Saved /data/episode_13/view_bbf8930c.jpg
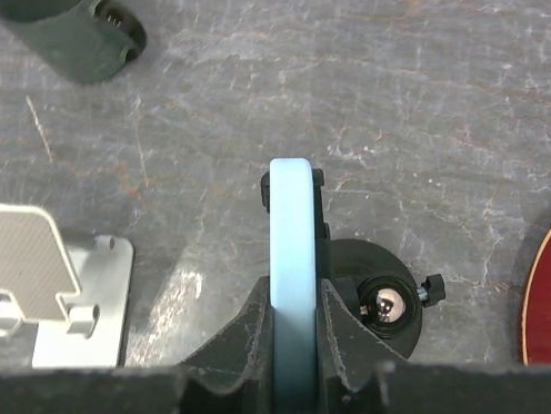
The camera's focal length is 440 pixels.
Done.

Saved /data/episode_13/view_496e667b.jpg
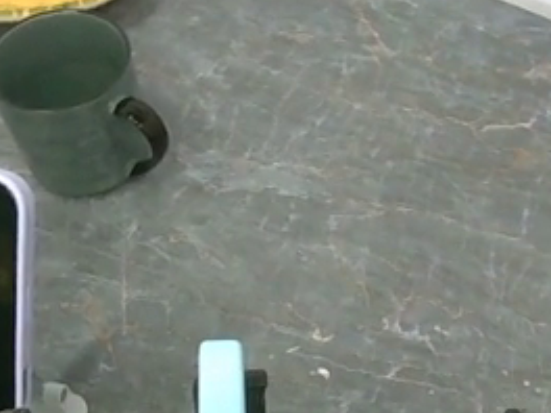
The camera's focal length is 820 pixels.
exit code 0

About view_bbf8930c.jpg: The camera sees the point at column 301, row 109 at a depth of 0.383 metres.
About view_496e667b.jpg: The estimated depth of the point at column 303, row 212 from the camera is 0.541 metres.
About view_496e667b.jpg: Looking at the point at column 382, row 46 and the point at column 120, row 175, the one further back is the point at column 382, row 46.
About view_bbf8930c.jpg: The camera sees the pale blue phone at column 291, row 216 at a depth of 0.124 metres.
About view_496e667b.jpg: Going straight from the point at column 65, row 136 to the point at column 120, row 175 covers 0.053 metres.
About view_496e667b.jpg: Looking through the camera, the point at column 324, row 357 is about 0.474 metres away.
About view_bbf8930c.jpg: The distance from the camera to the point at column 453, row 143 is 0.365 metres.
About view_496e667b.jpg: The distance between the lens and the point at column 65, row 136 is 0.501 metres.
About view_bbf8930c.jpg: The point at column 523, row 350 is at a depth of 0.293 metres.
